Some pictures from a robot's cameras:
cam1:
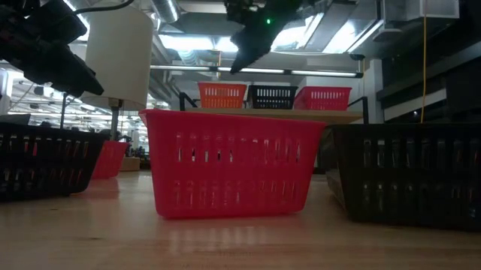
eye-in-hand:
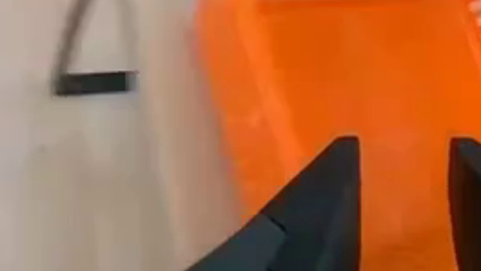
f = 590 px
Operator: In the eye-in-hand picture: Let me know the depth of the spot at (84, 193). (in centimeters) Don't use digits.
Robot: twenty-nine centimetres
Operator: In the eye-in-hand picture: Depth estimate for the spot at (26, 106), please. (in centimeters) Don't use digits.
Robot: thirty centimetres
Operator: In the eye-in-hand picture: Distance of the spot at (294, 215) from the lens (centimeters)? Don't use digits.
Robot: eight centimetres
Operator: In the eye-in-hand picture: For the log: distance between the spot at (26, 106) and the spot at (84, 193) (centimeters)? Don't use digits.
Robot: five centimetres
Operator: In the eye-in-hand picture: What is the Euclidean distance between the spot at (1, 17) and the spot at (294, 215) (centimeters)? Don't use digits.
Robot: twenty-seven centimetres
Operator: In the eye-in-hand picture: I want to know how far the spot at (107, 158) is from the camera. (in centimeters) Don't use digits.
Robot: thirty centimetres
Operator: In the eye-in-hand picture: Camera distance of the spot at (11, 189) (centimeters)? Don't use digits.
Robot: twenty-eight centimetres
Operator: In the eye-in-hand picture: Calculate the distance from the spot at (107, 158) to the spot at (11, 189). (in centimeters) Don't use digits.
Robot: four centimetres
